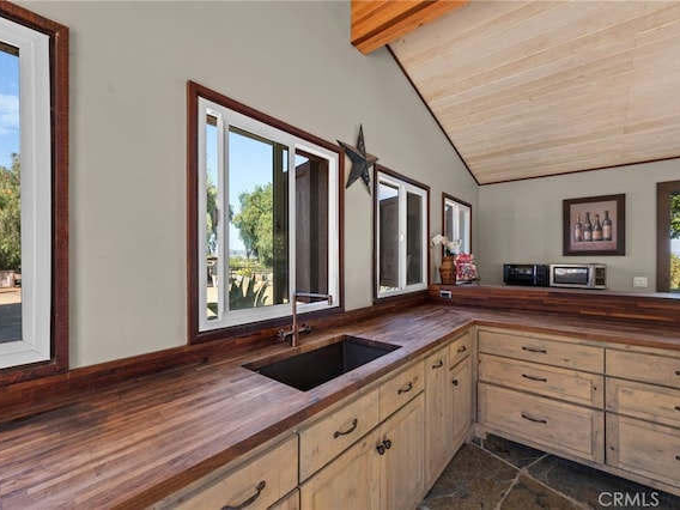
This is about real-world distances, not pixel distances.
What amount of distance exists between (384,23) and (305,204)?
4.17ft

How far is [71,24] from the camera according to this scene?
97 centimetres

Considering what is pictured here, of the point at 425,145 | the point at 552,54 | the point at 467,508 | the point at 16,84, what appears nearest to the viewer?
the point at 16,84

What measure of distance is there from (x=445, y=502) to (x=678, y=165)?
12.5ft

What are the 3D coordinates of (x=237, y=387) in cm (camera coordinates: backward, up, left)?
(-108, -45, 35)

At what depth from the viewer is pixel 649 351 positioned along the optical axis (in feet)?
5.75

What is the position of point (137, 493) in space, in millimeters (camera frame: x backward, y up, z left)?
(-588, -453, 386)

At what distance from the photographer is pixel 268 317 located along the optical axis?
5.38 feet

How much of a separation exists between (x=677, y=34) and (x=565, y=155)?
1.37 meters

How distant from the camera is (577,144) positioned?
10.7 ft

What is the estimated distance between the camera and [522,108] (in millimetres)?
2918

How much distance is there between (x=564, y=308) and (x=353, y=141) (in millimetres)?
1999

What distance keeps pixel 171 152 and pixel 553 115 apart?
10.5 feet

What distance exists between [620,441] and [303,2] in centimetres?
304

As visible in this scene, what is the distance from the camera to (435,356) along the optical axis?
175 cm

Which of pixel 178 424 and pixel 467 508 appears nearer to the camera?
pixel 178 424

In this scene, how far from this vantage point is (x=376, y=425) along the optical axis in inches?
49.8

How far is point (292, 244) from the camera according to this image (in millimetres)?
1822

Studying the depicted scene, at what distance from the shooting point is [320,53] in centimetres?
194

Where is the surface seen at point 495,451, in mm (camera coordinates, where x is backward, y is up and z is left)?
(-2152, -1306, -1023)

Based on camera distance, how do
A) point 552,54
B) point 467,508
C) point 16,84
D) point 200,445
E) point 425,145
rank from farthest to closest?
point 425,145 → point 552,54 → point 467,508 → point 16,84 → point 200,445

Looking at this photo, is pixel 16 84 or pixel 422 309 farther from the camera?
pixel 422 309

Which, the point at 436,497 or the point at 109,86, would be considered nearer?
the point at 109,86
